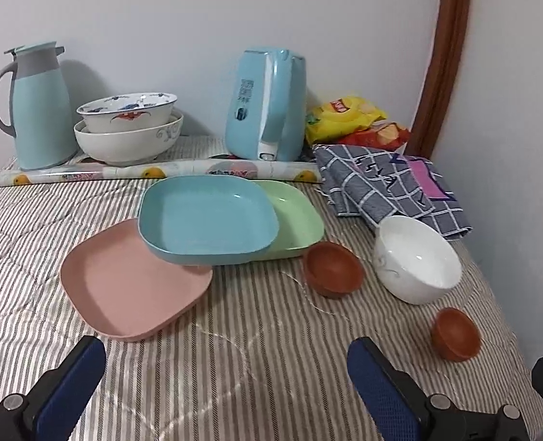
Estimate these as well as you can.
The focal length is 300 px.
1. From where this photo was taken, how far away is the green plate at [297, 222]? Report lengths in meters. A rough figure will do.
0.41 meters
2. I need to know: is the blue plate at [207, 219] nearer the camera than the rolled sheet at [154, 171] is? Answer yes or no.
Yes
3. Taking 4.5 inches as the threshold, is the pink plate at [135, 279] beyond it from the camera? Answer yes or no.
Yes
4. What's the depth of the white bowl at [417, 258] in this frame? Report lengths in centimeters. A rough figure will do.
36 centimeters
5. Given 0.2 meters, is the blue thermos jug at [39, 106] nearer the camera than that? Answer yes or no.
No
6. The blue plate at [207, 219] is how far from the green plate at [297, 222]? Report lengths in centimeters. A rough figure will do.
13 centimeters
